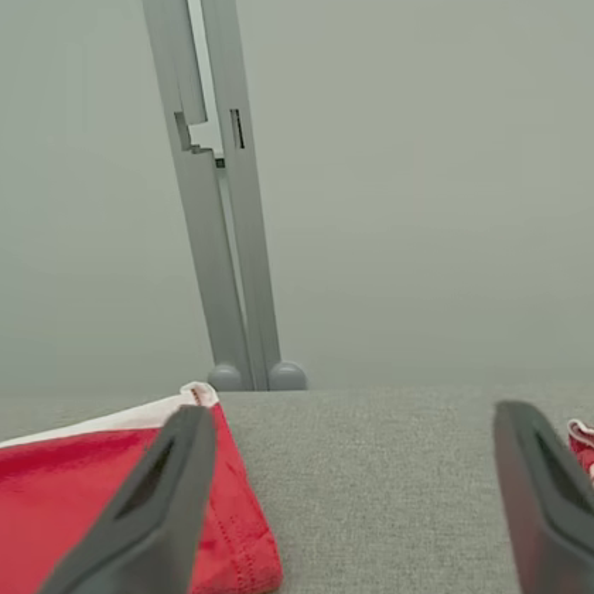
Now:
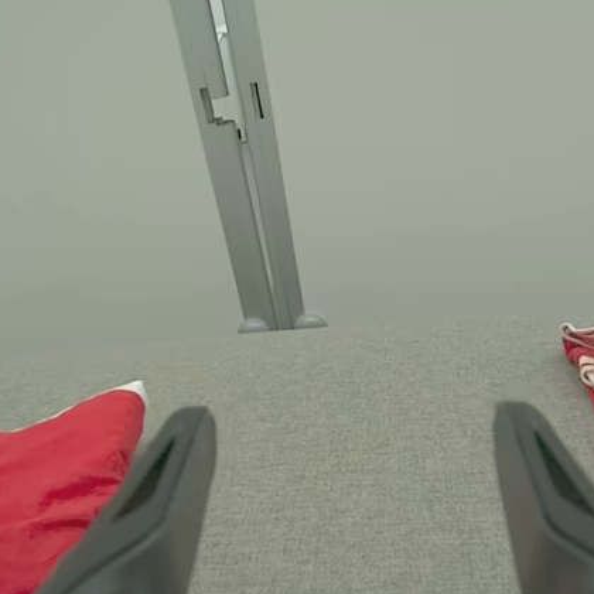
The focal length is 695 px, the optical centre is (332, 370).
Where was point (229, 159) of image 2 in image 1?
[205, 190]
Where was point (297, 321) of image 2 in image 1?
[273, 370]
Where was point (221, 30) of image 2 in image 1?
[201, 49]
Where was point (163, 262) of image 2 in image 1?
[128, 298]
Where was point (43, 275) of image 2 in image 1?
out of view
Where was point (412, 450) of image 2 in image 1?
[371, 579]
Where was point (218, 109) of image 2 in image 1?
[195, 136]
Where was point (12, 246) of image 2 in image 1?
out of view
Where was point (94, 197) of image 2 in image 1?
[54, 223]
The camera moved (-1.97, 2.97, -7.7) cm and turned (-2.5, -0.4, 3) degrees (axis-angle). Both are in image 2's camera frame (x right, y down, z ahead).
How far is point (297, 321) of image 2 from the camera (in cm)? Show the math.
Match in image 1: (273, 370)
Lens distortion: small
Without the rotation = (273, 370) rotated by (2.5, 0.4, -3) degrees = (277, 343)
Disparity in y = 343 - 321 = 22 px
Pixels from centre = 343 - 370 = -27 px
Depth = (focal length × move down - pixels from centre × move ahead) / disparity = (695 × 2.97 - (-27) × (-7.7)) / 22 = (2064.15 - 207.9) / 22 = 1856.25 / 22 = 84.4 cm
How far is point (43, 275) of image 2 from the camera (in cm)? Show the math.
Match in image 1: out of view, so can't triangulate
Depth by eye ≈ 84.2 cm
